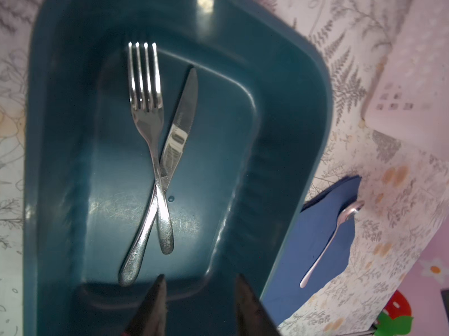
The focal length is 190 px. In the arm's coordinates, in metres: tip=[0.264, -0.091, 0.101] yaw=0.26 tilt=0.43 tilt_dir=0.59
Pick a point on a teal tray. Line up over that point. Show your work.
Teal tray: at (275, 116)
Where the gripper would land: (161, 209)
Gap right in the image ≈ 0.100 m
Gap up in the image ≈ 0.072 m
Image right, in the arm's axes = (cos(yaw), sin(yaw)) = (cos(0.26), sin(0.26)) = (0.966, 0.257)
Image up, in the arm's axes = (-sin(yaw), cos(yaw)) = (-0.257, 0.966)
Move = gap right · image right + gap up · image up = 0.100 · (0.966, 0.257) + 0.072 · (-0.257, 0.966) = (0.078, 0.095) m
New position = tip + move = (0.264, -0.091) + (0.078, 0.095) = (0.342, 0.004) m
Length of the move = √(0.078² + 0.095²) = 0.123 m
Lined up already (within 0.02 m)? 0.123 ≥ 0.02, so no
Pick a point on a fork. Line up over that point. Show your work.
Fork: at (148, 116)
Where the gripper would land: (161, 209)
Gap right in the image ≈ -0.005 m
Gap up in the image ≈ 0.073 m
Image right, in the arm's axes = (cos(yaw), sin(yaw)) = (cos(0.26), sin(0.26)) = (0.966, 0.257)
Image up, in the arm's axes = (-sin(yaw), cos(yaw)) = (-0.257, 0.966)
Move = gap right · image right + gap up · image up = -0.005 · (0.966, 0.257) + 0.073 · (-0.257, 0.966) = (-0.024, 0.069) m
New position = tip + move = (0.264, -0.091) + (-0.024, 0.069) = (0.240, -0.022) m
Length of the move = √((-0.024)² + 0.069²) = 0.073 m
Lined up already (within 0.02 m)? 0.073 ≥ 0.02, so no
